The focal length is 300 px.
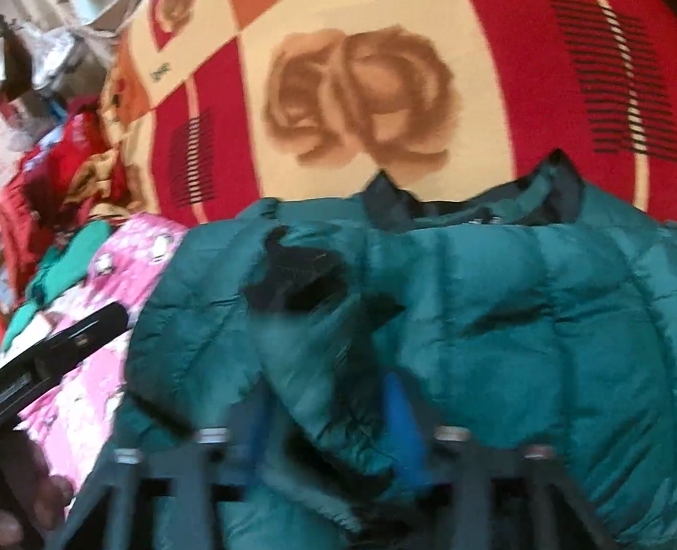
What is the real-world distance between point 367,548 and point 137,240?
19.79 inches

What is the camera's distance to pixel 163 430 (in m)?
0.152

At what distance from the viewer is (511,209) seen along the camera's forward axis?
17.8 centimetres

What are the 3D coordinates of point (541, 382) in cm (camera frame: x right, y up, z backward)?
(8.8, -4.3, -10.0)

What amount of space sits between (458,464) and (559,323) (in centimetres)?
9.4

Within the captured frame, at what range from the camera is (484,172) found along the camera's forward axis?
8.23 inches

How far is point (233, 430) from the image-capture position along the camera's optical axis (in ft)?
0.241

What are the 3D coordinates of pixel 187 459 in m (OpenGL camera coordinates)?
(-0.039, -0.047, -0.059)

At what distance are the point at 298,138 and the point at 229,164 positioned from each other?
11.5 cm

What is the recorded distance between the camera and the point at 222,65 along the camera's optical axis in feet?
0.992

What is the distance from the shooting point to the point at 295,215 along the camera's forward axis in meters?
0.264

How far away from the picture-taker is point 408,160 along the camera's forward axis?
238 millimetres

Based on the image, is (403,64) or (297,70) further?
(297,70)

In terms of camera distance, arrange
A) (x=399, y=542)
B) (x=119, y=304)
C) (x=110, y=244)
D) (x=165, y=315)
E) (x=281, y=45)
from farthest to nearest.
(x=110, y=244)
(x=281, y=45)
(x=165, y=315)
(x=119, y=304)
(x=399, y=542)

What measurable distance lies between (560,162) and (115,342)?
495mm

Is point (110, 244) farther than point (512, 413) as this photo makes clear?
Yes

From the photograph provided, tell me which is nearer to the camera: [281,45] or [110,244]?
[281,45]

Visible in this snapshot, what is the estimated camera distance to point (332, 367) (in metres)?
0.102

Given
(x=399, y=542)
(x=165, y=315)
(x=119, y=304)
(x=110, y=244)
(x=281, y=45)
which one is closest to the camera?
(x=399, y=542)

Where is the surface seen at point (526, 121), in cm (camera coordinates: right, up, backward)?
(14.5, 12.1, -17.5)

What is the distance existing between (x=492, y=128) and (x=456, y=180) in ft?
0.181

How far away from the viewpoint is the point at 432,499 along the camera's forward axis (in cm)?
5.7

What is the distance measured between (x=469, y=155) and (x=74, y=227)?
0.676m
